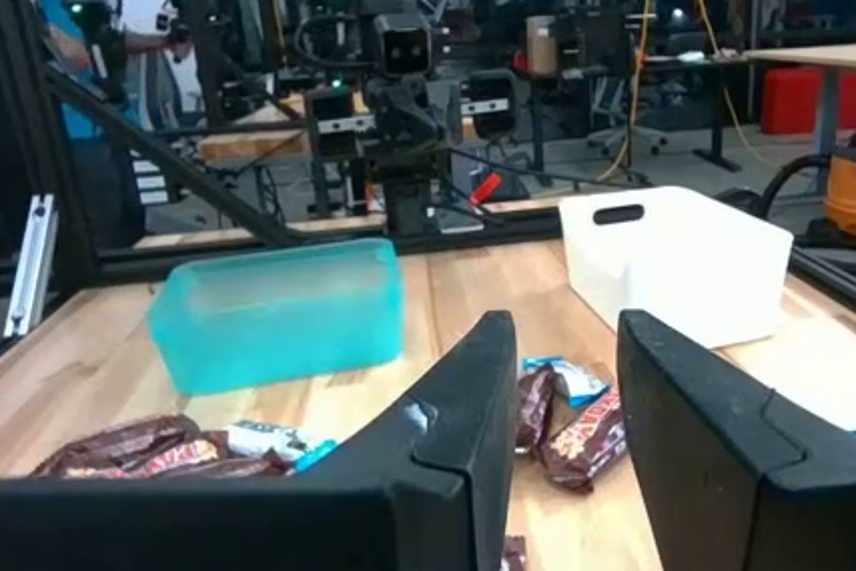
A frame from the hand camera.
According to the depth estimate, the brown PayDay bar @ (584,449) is 37 cm from the camera.
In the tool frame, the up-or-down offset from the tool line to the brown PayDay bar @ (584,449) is 19 cm down.
